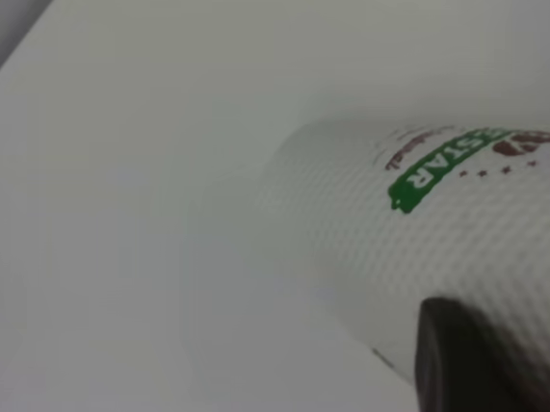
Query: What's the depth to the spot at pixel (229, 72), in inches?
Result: approx. 11.5 inches
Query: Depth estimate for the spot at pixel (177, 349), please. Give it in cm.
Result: approx. 30.5 centimetres
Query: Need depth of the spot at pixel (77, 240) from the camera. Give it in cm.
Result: approx. 35.9 centimetres
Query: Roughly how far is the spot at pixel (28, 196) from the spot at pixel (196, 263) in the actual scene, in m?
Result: approx. 0.156 metres
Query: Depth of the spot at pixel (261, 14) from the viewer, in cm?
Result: approx. 28.0 centimetres
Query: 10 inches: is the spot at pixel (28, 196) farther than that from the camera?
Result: yes
